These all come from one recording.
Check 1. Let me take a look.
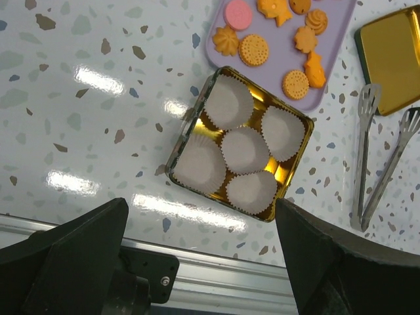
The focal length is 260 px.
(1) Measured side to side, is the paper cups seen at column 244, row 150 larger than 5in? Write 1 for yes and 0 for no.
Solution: 0
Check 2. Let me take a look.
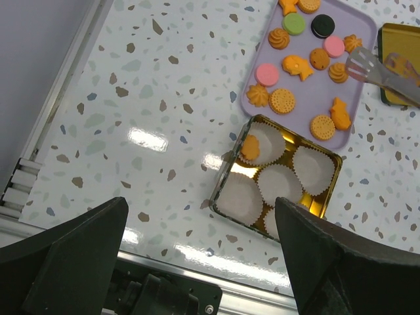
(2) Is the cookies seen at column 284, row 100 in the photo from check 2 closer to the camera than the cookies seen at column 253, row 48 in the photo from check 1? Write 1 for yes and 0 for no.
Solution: 0
